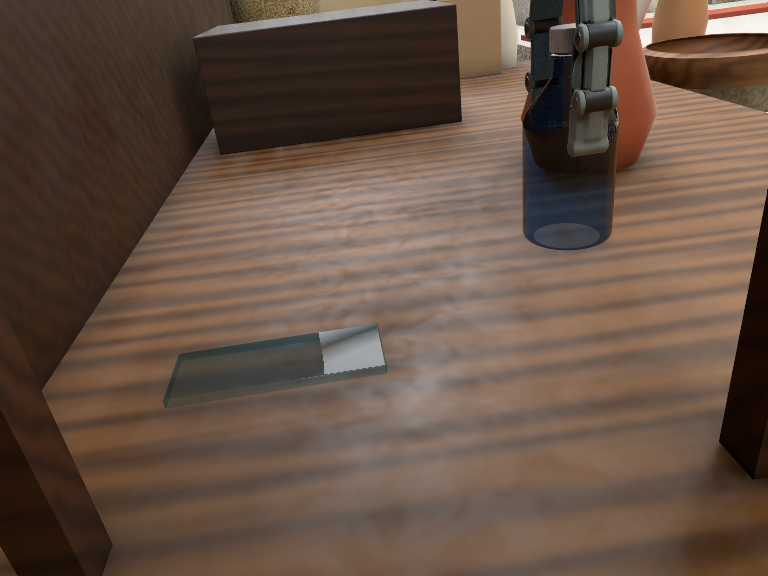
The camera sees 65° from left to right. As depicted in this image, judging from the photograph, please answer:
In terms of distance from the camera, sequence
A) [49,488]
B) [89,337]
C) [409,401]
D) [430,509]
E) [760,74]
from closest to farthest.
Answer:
[49,488] → [430,509] → [409,401] → [89,337] → [760,74]

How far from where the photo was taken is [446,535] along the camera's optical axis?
0.247 m

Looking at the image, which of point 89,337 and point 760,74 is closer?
point 89,337

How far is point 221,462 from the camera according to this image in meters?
0.300

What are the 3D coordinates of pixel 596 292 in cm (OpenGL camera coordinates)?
(14.4, -0.3, -40.7)

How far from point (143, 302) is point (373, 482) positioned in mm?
279

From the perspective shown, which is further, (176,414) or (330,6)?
(330,6)

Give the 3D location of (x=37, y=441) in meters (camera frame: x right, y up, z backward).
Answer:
(-0.125, -0.055, -0.216)

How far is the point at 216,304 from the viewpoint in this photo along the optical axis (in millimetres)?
454

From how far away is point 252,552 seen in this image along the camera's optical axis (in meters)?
0.250

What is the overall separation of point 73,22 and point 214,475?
42.9 cm

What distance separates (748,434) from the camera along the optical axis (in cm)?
25.3

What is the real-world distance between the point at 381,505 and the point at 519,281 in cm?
22.0

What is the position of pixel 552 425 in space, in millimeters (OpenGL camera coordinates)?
(84, -68, -297)

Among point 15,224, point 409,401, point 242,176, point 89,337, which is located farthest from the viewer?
point 242,176

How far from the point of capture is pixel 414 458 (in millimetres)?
288

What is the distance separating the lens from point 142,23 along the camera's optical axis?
0.720 m

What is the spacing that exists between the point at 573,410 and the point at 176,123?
0.691 m

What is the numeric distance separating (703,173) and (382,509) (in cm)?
49.8

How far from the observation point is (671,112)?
807 millimetres

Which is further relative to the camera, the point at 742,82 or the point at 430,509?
the point at 742,82

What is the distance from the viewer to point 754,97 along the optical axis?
1.109 metres

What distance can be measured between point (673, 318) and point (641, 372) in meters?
0.064
